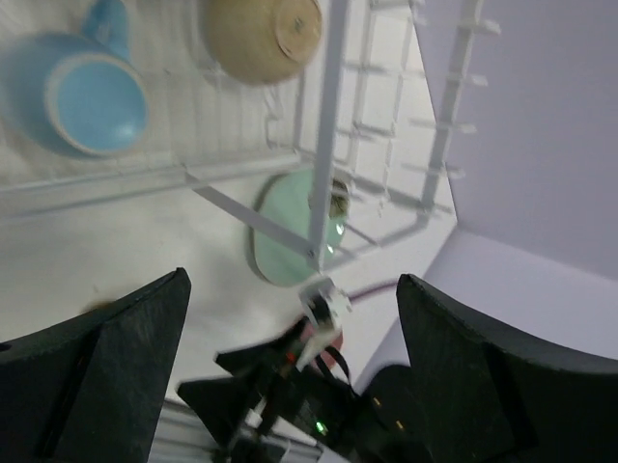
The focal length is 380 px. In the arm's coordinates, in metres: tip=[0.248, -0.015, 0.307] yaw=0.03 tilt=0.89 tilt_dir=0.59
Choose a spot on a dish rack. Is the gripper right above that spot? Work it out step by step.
Dish rack: pixel (217, 129)
Spot straight below the gripper: (64, 149)
Error right in the image ≈ 0.160 m
Error up in the image ≈ -0.003 m
Image right, in the arm's axes = (cos(yaw), sin(yaw)) = (cos(0.03), sin(0.03)) = (1.000, 0.030)
Image up, in the arm's axes = (-sin(yaw), cos(yaw)) = (-0.030, 1.000)
Move = error right × image right + error up × image up = 0.160 × (1.000, 0.030) + (-0.003) × (-0.030, 1.000) = (0.160, 0.002) m
Goal = tip + move = (0.248, -0.015) + (0.160, 0.002) = (0.408, -0.013) m
Length of the move = √(0.160² + 0.002²) = 0.160 m
Lined up (within 0.02 m)? 0.160 ≥ 0.02, so no
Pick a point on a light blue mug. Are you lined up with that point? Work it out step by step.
Light blue mug: pixel (71, 91)
Spot straight below the gripper: (64, 149)
Error right in the image ≈ -0.022 m
Error up in the image ≈ 0.062 m
Image right, in the arm's axes = (cos(yaw), sin(yaw)) = (cos(0.03), sin(0.03)) = (1.000, 0.030)
Image up, in the arm's axes = (-sin(yaw), cos(yaw)) = (-0.030, 1.000)
Move = error right × image right + error up × image up = -0.022 × (1.000, 0.030) + 0.062 × (-0.030, 1.000) = (-0.024, 0.061) m
Goal = tip + move = (0.248, -0.015) + (-0.024, 0.061) = (0.224, 0.046) m
Length of the move = √((-0.024)² + 0.061²) = 0.066 m
Lined up (within 0.02 m)? 0.066 ≥ 0.02, so no
